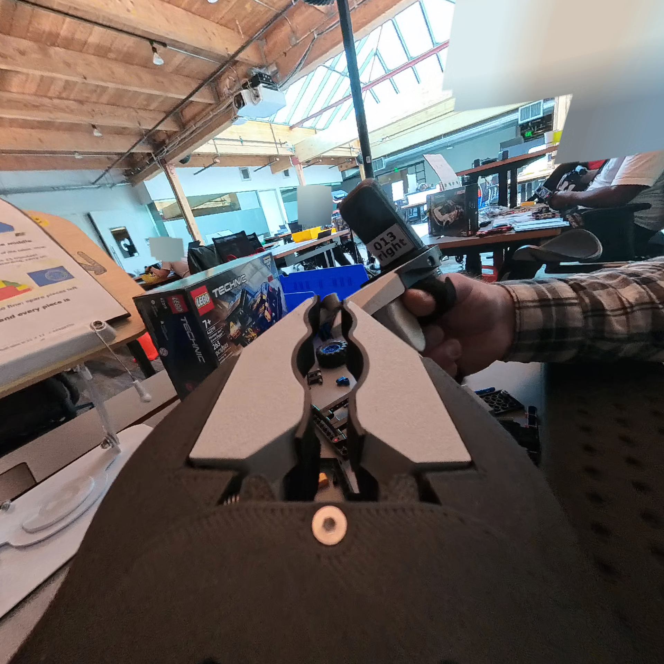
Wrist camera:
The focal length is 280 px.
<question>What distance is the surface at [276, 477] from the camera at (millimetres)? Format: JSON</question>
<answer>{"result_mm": 70}</answer>
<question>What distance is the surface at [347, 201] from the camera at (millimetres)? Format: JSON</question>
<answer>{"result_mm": 262}</answer>
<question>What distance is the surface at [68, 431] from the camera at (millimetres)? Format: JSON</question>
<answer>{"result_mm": 466}</answer>
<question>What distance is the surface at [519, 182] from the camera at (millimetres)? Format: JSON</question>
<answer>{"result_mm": 3720}</answer>
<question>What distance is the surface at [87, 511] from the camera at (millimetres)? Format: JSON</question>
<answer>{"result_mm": 290}</answer>
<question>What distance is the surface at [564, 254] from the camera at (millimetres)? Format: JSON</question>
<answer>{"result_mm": 448}</answer>
